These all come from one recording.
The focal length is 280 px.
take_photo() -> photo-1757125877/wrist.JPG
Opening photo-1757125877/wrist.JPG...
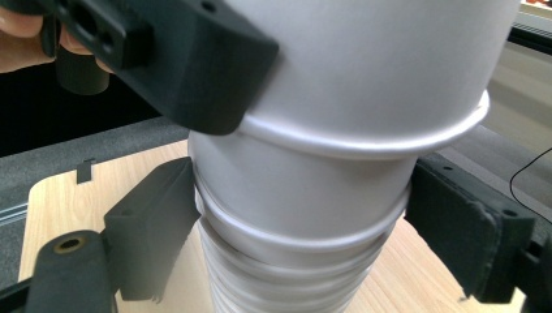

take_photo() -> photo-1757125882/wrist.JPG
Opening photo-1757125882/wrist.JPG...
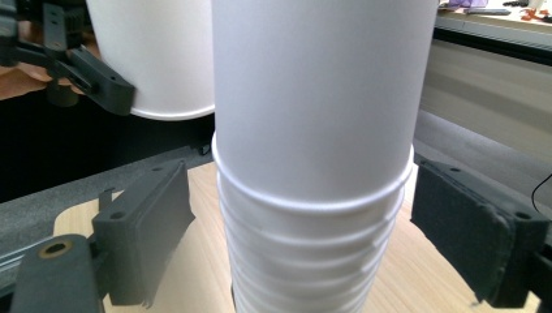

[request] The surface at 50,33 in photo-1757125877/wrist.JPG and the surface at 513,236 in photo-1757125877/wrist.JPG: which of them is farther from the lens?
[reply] The surface at 50,33 in photo-1757125877/wrist.JPG.
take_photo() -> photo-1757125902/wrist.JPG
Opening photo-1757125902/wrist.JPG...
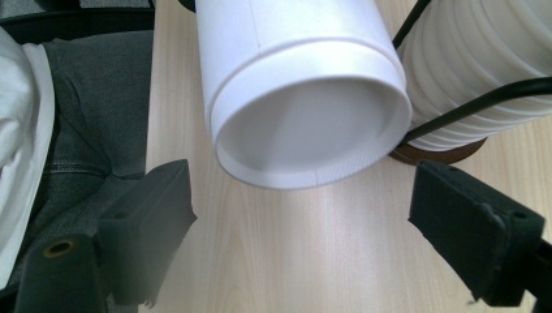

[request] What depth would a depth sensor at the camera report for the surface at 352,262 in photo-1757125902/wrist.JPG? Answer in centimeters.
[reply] Approximately 21.7 cm.
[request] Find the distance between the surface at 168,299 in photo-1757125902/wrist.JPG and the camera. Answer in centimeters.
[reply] Approximately 21.2 cm.
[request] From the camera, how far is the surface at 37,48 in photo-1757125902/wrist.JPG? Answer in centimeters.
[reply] Approximately 31.5 cm.
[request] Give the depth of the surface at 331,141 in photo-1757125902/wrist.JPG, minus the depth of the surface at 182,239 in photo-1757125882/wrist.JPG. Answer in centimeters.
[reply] -31.3 cm.
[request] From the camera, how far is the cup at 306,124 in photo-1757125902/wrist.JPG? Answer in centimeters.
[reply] Approximately 9.1 cm.
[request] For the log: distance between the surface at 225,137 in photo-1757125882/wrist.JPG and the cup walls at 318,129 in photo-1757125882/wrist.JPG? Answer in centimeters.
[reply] Approximately 2.9 cm.
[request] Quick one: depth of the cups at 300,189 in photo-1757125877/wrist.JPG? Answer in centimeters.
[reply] Approximately 6.5 cm.
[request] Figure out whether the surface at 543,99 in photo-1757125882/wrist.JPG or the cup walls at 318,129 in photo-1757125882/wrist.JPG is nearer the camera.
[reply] The cup walls at 318,129 in photo-1757125882/wrist.JPG.
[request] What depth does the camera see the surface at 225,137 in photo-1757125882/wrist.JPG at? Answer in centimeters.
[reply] Approximately 8.4 cm.
